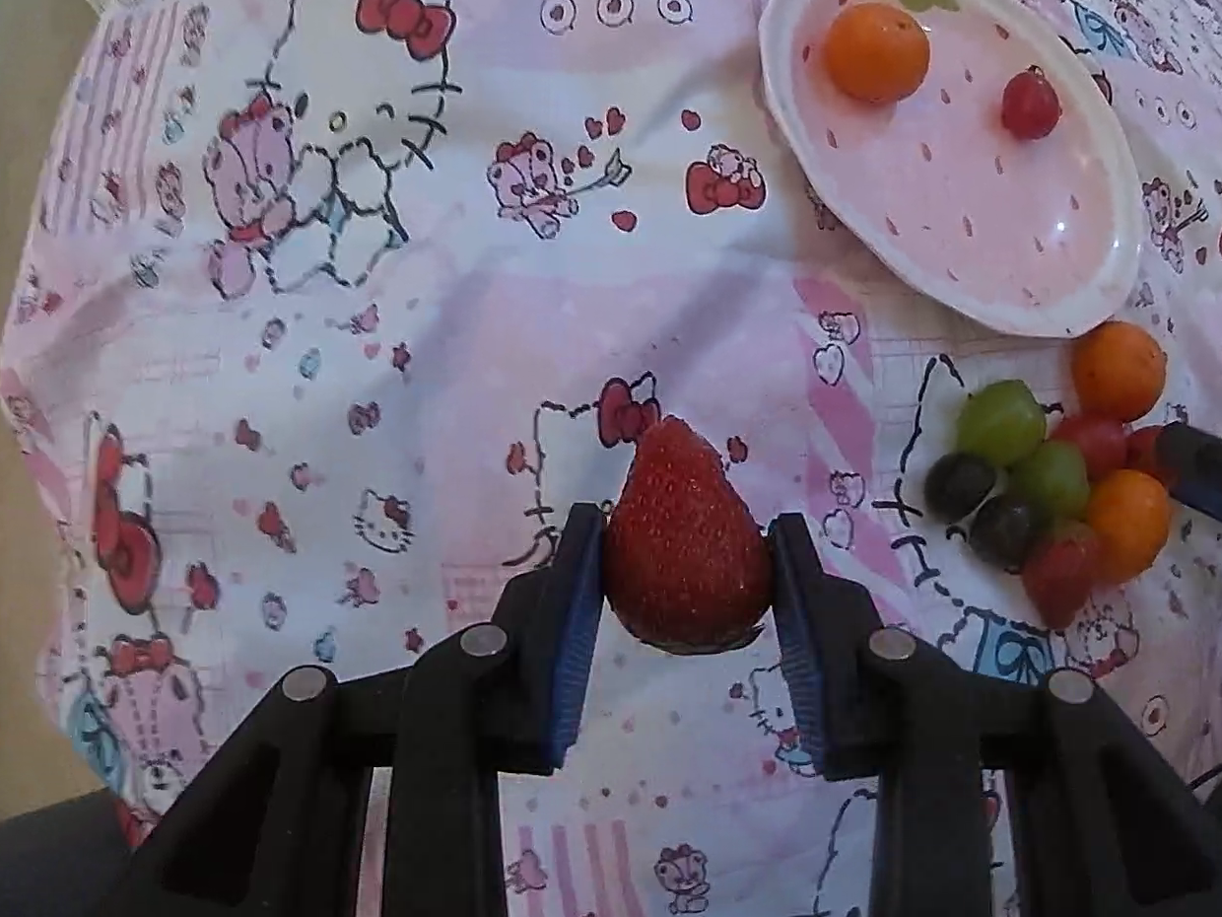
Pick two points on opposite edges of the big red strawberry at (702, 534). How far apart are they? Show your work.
True size ≈ 2.9 cm
Opposite edges: (605, 534), (761, 534)
Size in the image = 761 - 605 = 156 px
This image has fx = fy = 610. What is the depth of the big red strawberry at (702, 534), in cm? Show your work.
Distance = focal length * true size / size in the image = 610 * 2.9 / 156 = 11.3 cm
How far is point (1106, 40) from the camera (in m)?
0.258
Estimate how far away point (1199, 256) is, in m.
0.248
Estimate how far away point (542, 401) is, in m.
0.168
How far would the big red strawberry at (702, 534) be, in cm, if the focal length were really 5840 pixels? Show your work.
Distance = focal length * true size / size in the image = 5840 * 2.9 / 156 = 108.6 cm
